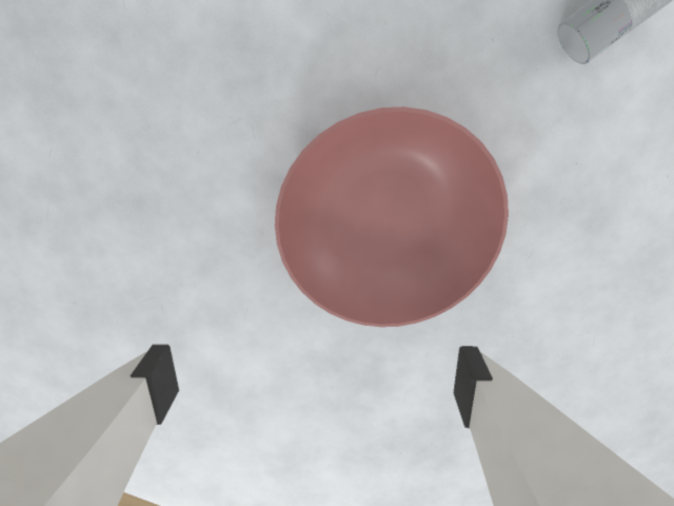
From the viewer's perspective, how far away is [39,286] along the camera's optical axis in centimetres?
37.7

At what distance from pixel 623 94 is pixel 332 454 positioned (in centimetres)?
44.5

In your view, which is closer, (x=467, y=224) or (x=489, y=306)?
(x=467, y=224)

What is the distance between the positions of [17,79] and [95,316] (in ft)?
0.685

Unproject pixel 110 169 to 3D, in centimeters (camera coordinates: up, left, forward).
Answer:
(6.8, 18.5, 33.3)

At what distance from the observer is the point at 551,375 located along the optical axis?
42.2cm

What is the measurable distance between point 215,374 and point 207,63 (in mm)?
291

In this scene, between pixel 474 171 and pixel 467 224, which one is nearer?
pixel 474 171

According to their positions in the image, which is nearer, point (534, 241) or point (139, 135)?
point (139, 135)

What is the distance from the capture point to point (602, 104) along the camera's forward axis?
314mm

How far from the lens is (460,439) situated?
1.503 feet

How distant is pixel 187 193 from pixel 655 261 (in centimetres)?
41.8

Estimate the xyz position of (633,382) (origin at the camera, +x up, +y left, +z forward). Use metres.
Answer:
(-0.134, -0.309, 0.426)

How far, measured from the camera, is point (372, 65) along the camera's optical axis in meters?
0.302

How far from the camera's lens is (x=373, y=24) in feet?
0.956

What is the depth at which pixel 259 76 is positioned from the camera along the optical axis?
305 millimetres

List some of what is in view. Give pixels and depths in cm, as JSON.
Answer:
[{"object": "battery", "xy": [602, 25], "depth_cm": 26.3}, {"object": "bowl", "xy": [391, 216], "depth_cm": 34.6}]

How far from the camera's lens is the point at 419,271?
0.357 meters
